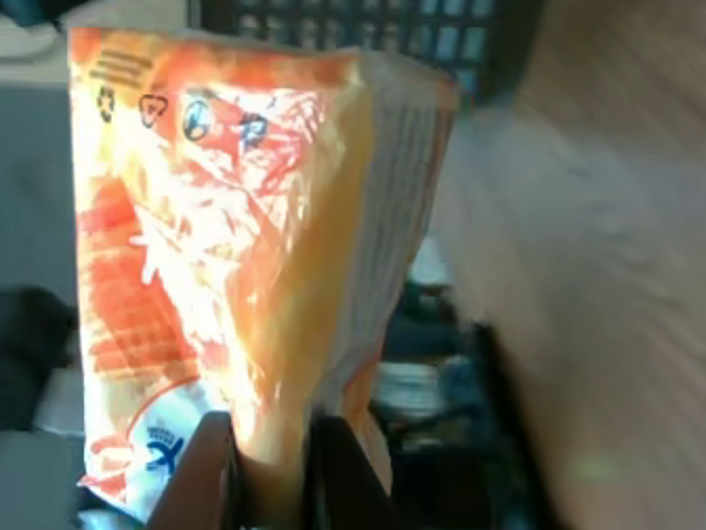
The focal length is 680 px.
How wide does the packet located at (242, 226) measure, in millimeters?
46 millimeters
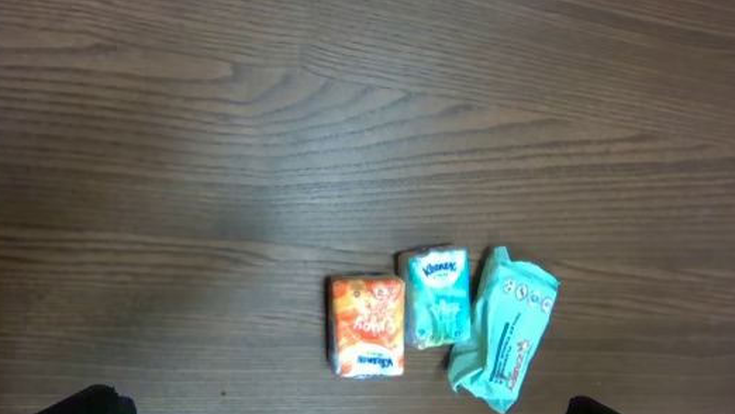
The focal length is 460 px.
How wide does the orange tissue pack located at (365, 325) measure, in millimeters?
54 millimeters
